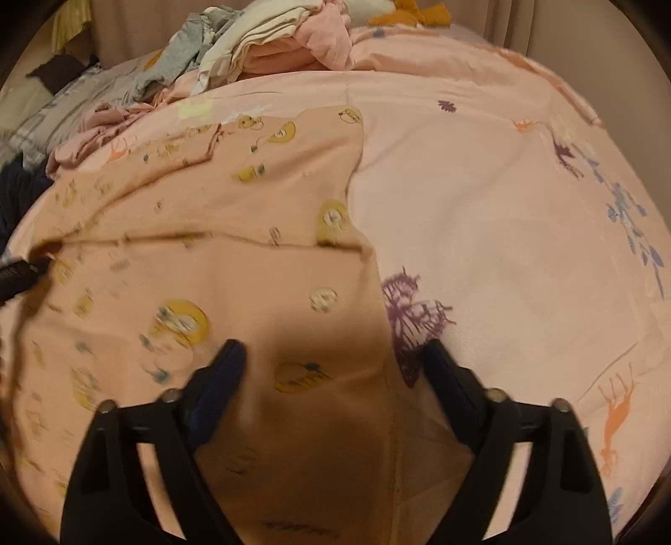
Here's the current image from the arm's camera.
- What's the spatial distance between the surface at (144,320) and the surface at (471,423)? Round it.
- Approximately 16 cm.
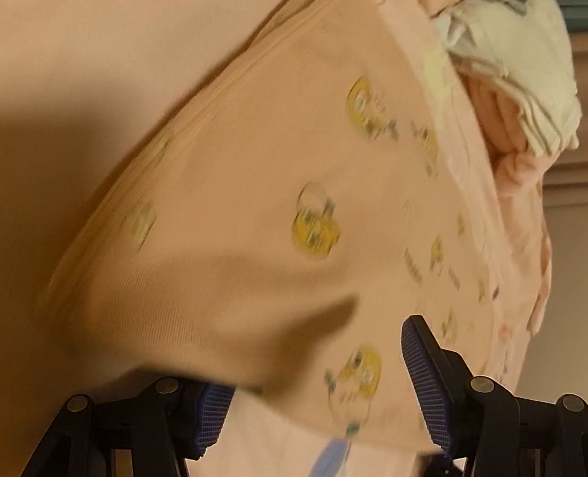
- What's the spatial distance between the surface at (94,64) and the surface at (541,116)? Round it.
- Approximately 45 cm.
